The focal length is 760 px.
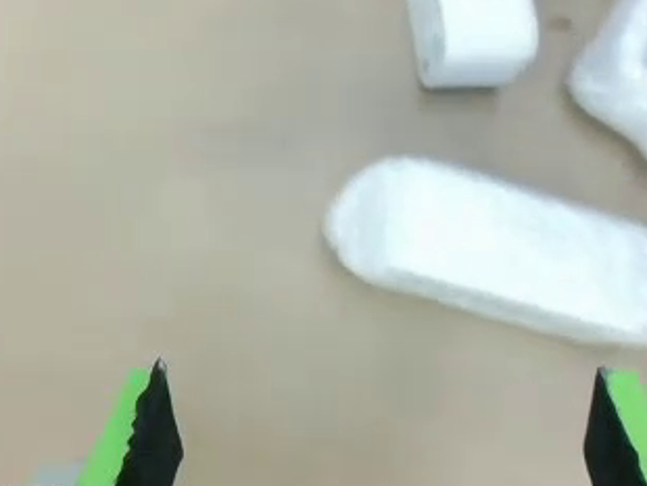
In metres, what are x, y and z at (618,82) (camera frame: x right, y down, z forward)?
(0.156, -0.083, 0.374)

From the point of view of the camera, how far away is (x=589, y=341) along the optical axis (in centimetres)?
39.7

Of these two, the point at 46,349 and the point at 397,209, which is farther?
the point at 46,349

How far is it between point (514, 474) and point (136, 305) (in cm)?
22.1

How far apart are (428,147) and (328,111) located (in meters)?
0.058

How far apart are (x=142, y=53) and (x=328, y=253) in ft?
0.486

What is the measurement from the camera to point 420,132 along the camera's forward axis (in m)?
0.408

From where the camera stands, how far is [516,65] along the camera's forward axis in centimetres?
36.6

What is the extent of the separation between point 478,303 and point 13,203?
0.800 feet

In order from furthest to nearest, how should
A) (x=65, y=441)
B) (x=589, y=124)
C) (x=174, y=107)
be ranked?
(x=589, y=124) > (x=174, y=107) > (x=65, y=441)

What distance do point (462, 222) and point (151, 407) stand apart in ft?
0.713

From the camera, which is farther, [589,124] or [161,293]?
[589,124]

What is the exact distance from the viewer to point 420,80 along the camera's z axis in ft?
1.351

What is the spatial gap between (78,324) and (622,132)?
0.311 meters

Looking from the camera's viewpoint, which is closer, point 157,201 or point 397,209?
point 397,209

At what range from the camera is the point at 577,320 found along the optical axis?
1.097 ft

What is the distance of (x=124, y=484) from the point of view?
11.0cm

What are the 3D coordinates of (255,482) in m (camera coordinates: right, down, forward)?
(-0.035, 0.124, 0.379)

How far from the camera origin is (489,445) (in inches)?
15.53

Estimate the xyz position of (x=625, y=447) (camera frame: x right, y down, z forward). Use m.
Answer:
(0.047, 0.033, 0.111)

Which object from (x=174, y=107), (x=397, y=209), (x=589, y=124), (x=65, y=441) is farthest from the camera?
(x=589, y=124)

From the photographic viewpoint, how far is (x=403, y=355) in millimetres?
394

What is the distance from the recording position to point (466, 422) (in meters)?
0.394
